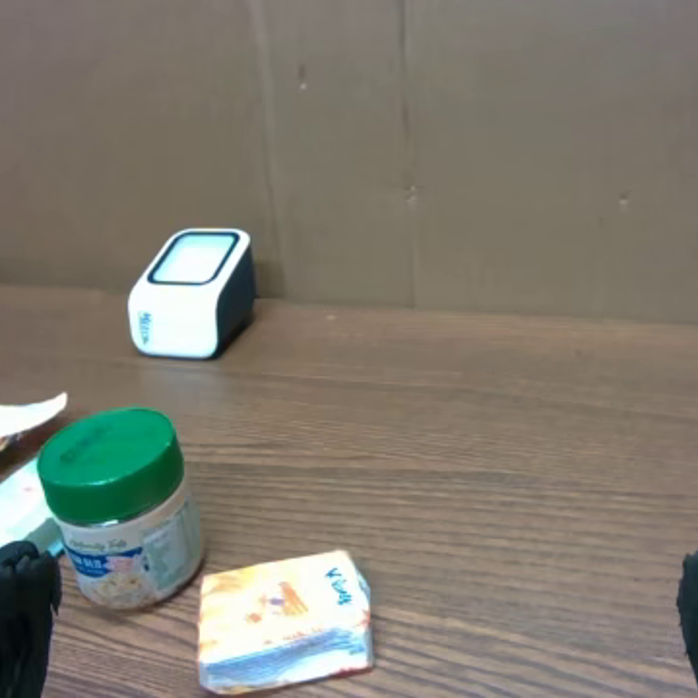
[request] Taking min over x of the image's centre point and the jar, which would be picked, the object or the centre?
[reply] the object
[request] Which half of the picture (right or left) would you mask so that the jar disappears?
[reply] left
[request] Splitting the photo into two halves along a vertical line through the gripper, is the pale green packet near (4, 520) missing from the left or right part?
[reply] right
